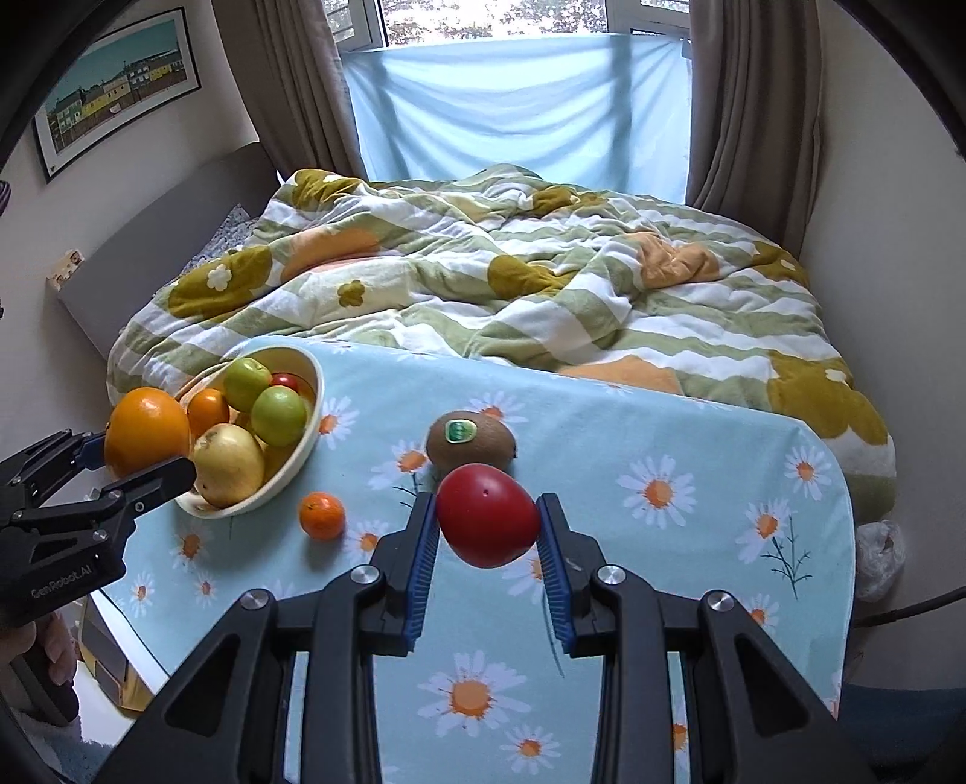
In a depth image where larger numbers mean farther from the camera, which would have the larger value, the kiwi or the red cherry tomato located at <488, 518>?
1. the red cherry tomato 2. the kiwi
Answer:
2
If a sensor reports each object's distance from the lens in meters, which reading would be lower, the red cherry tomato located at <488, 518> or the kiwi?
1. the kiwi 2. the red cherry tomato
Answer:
2
